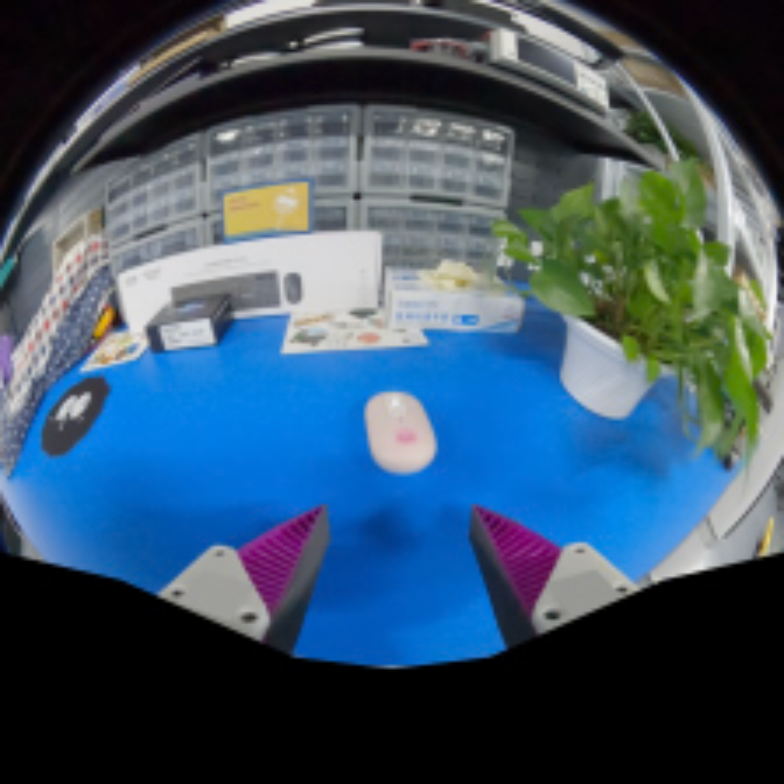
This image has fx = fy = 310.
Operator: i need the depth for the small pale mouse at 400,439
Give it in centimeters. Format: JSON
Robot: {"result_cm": 25.3}
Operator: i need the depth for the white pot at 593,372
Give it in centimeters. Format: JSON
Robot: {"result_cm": 31.4}
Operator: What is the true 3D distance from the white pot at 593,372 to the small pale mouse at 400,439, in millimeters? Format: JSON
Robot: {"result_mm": 252}
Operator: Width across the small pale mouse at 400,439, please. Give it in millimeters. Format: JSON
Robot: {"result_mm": 56}
